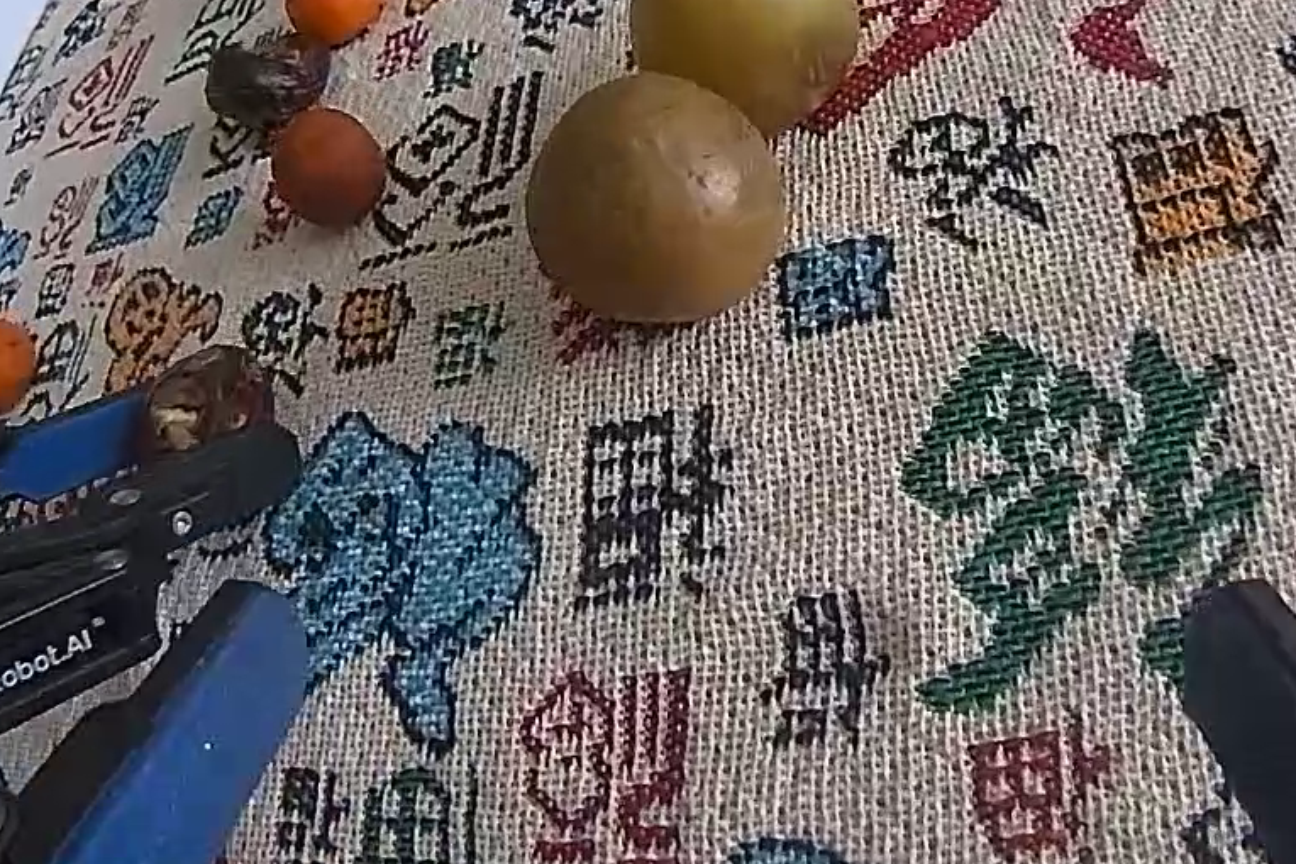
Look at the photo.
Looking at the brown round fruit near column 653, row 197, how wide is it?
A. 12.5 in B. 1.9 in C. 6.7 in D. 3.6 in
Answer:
B.
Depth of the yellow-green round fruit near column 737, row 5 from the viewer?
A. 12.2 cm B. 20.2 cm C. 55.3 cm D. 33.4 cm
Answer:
B.
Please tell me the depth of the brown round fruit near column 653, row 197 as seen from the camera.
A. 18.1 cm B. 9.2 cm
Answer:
A.
